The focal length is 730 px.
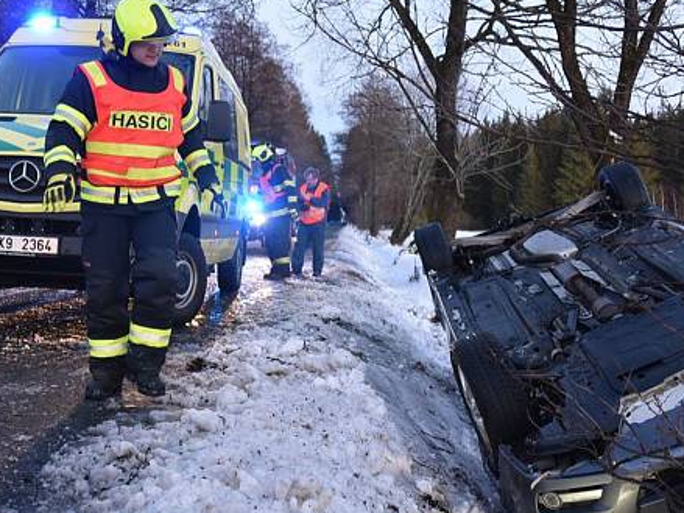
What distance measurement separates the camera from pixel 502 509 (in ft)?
11.9

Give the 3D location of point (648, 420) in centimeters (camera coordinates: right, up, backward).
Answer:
(117, -62, -279)

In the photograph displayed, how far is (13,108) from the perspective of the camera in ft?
18.3

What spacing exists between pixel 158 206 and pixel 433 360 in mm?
3897

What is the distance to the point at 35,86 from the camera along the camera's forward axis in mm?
5695

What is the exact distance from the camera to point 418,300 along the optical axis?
12370 millimetres

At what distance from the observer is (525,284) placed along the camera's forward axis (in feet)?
15.0

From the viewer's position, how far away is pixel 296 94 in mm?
42497

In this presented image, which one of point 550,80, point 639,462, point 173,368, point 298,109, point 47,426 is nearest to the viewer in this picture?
point 550,80

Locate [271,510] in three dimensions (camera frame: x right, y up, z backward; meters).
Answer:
(-0.24, -0.88, -2.59)

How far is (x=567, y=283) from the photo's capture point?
4203 millimetres

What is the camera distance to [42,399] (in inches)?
147

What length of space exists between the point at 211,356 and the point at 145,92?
5.87 feet

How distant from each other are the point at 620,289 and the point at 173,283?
7.83ft

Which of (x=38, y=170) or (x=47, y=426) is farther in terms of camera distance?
(x=38, y=170)

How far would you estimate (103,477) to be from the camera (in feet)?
9.16

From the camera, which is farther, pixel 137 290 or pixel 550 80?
pixel 137 290

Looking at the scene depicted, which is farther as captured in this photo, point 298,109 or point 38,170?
point 298,109

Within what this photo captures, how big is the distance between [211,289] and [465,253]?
13.6ft

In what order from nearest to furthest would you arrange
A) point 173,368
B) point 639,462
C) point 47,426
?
point 639,462, point 47,426, point 173,368

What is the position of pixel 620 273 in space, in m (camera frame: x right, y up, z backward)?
(1.61, -0.10, -4.19)

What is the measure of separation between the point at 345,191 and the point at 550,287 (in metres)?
69.7

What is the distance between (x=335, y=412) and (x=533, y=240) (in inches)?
80.0
